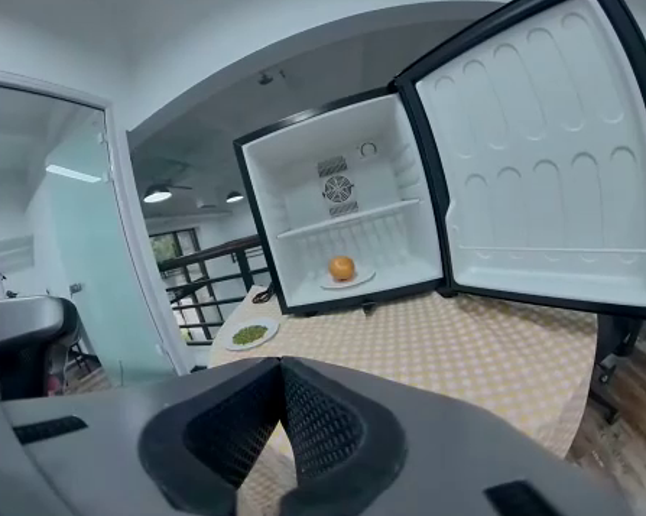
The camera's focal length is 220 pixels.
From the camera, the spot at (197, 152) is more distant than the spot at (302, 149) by 264.8 cm.
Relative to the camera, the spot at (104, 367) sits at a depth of 148.6 cm.
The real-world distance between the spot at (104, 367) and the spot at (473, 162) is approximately 312.3 cm.
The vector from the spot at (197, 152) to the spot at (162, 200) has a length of 118.6 cm.
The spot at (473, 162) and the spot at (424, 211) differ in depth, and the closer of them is the spot at (473, 162).
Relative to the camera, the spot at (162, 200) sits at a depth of 341.8 cm.
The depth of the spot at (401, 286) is 51.1 cm.
